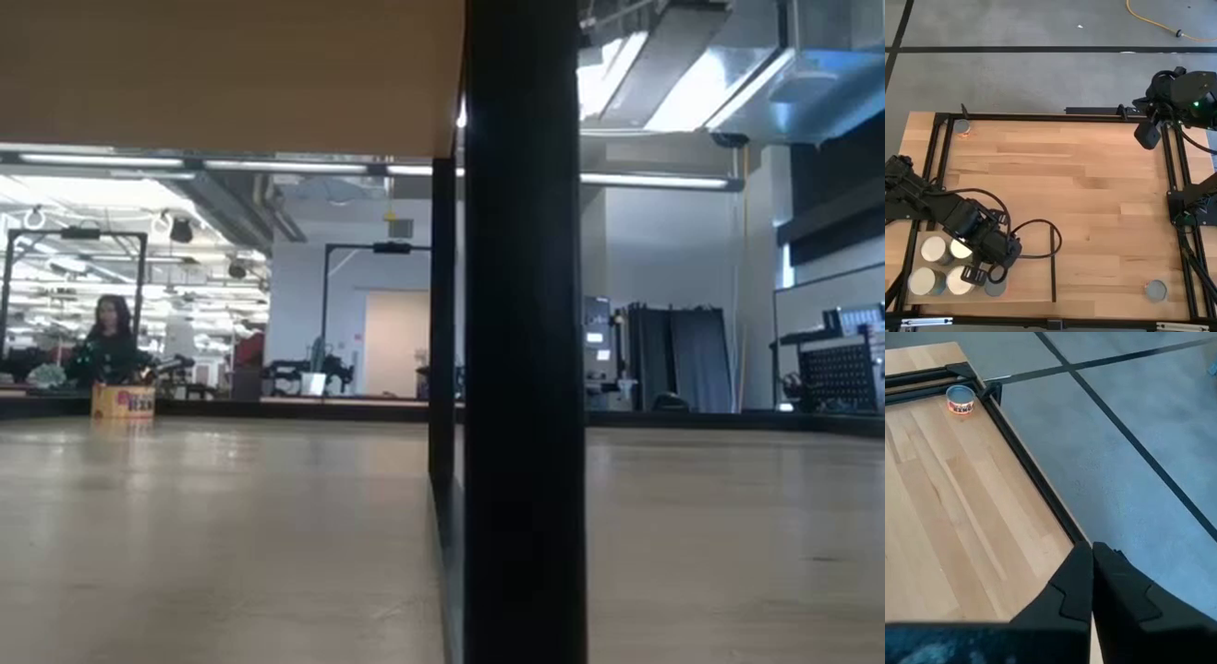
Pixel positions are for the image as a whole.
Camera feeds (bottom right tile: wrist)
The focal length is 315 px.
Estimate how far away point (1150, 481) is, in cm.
197.1
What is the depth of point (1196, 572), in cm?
169.2
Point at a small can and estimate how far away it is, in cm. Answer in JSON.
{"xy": [960, 401], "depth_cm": 72.5}
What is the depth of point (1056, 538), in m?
0.63
